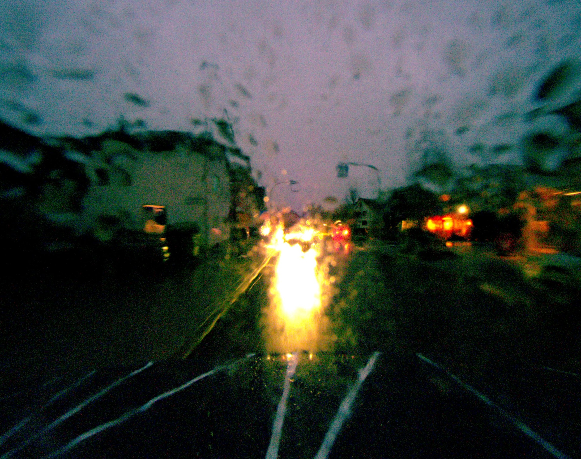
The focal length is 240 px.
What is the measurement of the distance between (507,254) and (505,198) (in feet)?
115

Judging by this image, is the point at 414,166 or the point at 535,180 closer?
the point at 535,180

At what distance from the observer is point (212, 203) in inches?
634

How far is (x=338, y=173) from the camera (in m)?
16.3

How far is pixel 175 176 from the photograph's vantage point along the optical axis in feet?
49.5

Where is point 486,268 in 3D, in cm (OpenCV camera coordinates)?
(724, 146, 877)

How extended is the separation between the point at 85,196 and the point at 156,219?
27.0ft

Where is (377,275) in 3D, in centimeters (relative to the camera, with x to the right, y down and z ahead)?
(292, 154, 799)

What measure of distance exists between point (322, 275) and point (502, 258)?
9.06m

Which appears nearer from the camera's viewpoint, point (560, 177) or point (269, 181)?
point (560, 177)

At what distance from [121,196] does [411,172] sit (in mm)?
16672

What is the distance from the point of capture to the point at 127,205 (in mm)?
14922

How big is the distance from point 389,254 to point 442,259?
348cm

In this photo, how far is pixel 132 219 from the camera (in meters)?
15.0

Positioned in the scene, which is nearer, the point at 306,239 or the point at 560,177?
the point at 560,177

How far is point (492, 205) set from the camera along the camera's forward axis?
36.3 m

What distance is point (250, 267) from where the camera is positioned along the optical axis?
10270mm

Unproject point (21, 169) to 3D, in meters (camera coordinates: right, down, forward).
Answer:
(-16.50, -3.68, 15.25)

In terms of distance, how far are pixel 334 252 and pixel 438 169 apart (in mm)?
7098

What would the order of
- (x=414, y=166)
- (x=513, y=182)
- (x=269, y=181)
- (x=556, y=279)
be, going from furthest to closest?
(x=513, y=182)
(x=269, y=181)
(x=414, y=166)
(x=556, y=279)

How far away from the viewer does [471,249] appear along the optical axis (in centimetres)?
1457

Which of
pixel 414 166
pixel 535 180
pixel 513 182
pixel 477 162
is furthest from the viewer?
pixel 477 162

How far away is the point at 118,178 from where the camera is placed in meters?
14.9
